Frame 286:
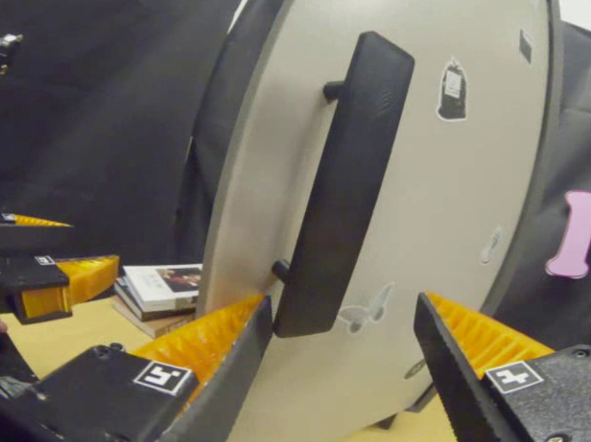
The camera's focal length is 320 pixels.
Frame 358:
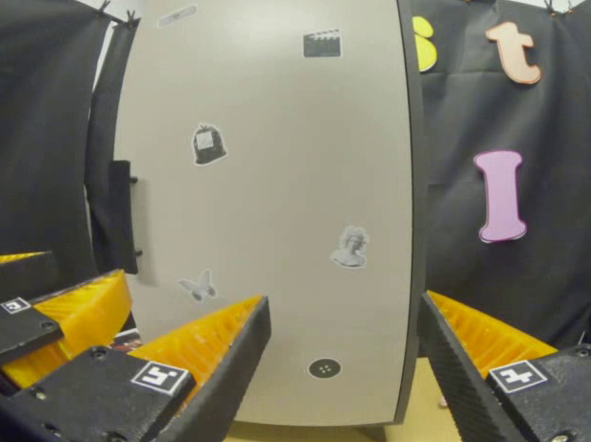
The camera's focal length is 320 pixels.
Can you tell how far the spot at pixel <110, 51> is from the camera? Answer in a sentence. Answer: The z-distance from the camera to the spot at pixel <110, 51> is 80.2 centimeters.
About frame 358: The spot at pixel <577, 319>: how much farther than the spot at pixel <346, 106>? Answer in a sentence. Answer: The depth gap between the spot at pixel <346, 106> and the farther spot at pixel <577, 319> is 42.6 centimeters.
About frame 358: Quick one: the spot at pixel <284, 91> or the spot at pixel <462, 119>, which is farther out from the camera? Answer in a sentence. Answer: In terms of distance to the camera, between the spot at pixel <462, 119> and the spot at pixel <284, 91> the larger belongs to the spot at pixel <462, 119>.
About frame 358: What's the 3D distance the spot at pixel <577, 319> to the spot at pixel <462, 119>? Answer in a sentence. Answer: As the crow flies, the spot at pixel <577, 319> to the spot at pixel <462, 119> is 94.4 centimeters.
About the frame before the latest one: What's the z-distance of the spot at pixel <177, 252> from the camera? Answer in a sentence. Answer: The photo places the spot at pixel <177, 252> at a depth of 103.8 centimeters.
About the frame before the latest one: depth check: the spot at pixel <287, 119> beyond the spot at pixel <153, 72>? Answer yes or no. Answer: No
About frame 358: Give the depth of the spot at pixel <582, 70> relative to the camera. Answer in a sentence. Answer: The distance from the camera to the spot at pixel <582, 70> comes out to 57.7 centimeters.
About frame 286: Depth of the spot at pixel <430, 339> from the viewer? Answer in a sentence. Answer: The photo places the spot at pixel <430, 339> at a depth of 11.4 centimeters.
